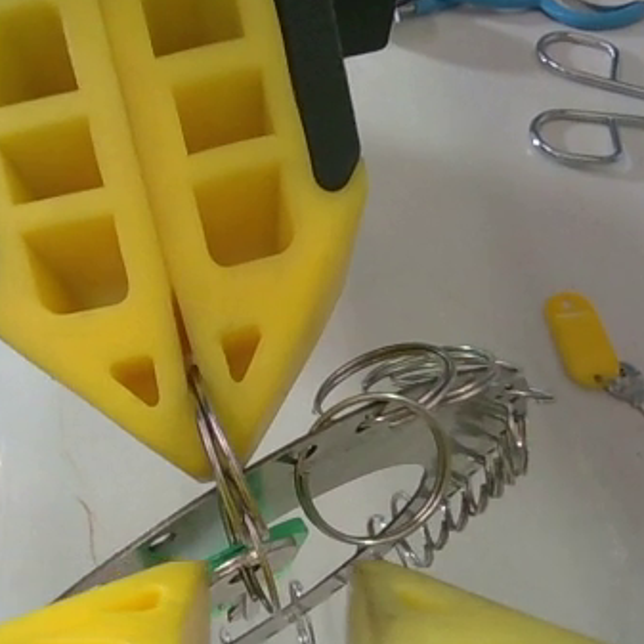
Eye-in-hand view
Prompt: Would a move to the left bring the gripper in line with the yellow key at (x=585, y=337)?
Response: No.

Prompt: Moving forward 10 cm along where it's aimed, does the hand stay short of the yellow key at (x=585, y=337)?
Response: Yes.

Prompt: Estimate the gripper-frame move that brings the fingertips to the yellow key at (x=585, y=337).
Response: Right 13.0 cm, down 7.3 cm and forward 21.4 cm.

